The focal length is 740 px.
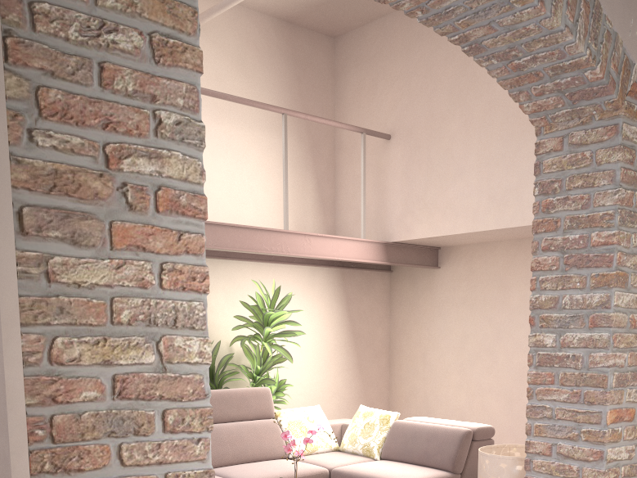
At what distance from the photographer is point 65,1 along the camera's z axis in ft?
5.36

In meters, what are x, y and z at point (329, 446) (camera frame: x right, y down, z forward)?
(0.08, 1.68, 5.98)

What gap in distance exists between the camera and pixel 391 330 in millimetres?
8085

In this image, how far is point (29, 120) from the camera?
1555mm

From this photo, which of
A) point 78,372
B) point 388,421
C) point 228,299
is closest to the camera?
point 78,372

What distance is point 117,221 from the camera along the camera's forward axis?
163 centimetres

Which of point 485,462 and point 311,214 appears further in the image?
point 311,214

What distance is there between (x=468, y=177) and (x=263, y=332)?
217 centimetres

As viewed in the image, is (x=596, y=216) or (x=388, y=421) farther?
(x=388, y=421)

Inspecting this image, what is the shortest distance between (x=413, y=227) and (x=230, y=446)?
2.72 m

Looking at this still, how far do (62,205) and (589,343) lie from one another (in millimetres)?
2109

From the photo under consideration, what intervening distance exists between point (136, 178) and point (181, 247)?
16 cm

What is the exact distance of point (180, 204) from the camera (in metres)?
1.72

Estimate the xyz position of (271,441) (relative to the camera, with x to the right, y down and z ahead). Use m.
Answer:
(-0.39, 1.57, 5.72)

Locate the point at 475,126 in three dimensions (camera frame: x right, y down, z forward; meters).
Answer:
(1.31, -0.91, 6.54)

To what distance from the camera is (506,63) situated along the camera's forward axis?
2.97 metres

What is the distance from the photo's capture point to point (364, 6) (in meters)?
7.36

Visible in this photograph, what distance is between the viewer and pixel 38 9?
62.6 inches

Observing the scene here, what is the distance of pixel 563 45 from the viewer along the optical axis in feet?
9.12

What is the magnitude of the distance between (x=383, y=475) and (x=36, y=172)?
399 centimetres

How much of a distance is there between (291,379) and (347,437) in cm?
136

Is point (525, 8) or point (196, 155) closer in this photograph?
point (196, 155)

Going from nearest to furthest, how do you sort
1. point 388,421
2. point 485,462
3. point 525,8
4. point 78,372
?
point 78,372, point 525,8, point 485,462, point 388,421
